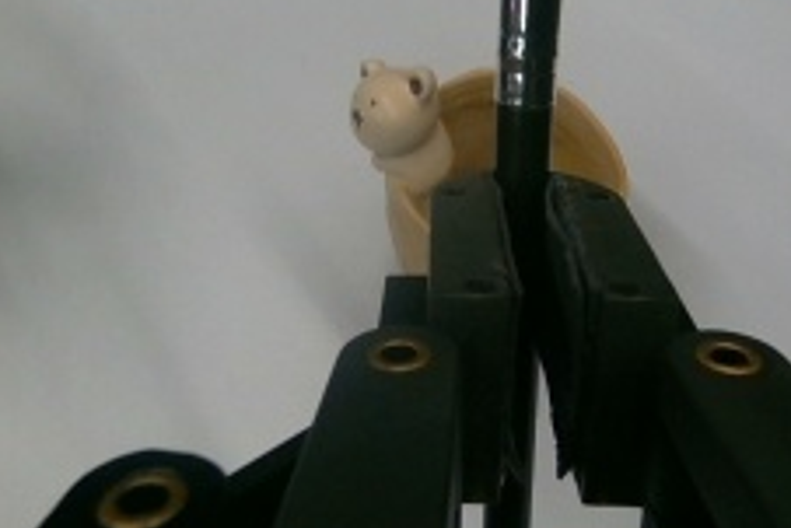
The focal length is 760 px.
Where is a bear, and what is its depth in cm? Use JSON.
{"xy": [397, 96], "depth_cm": 21.5}
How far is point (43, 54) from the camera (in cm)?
38.7
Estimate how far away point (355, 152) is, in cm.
33.5
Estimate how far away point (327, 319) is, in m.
0.292
